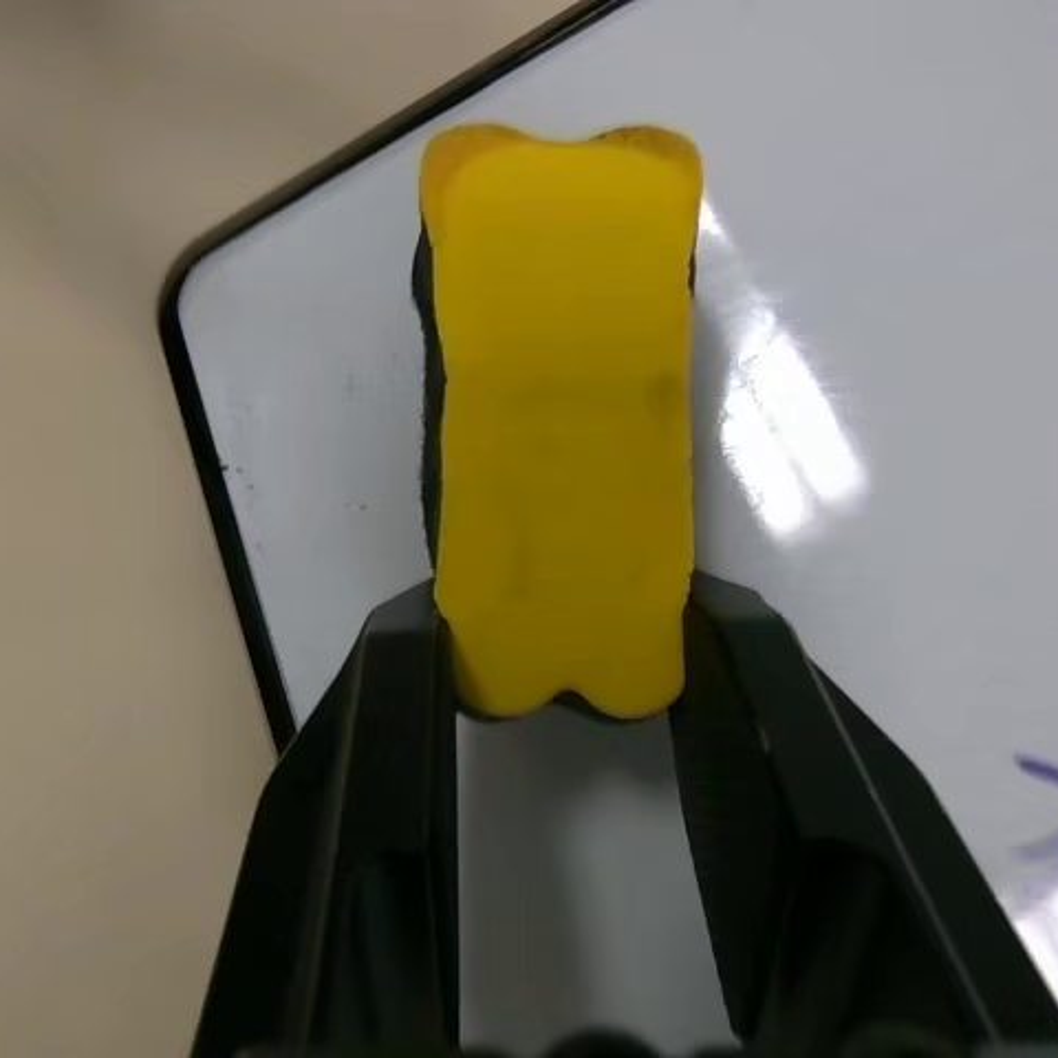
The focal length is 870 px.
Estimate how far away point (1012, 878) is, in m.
0.103
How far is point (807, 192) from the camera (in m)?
0.124
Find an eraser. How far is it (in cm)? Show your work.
Location: (558, 406)
Edges: (547, 703), (561, 141)
Size in pixels = √((561 − 547)² + (703 − 141)²) = 562 px
Physical size ≈ 5.9 cm
Depth = focal length × physical size ÷ size in pixels = 870 × 5.9 ÷ 562 = 9.1 cm
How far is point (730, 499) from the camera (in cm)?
12.0
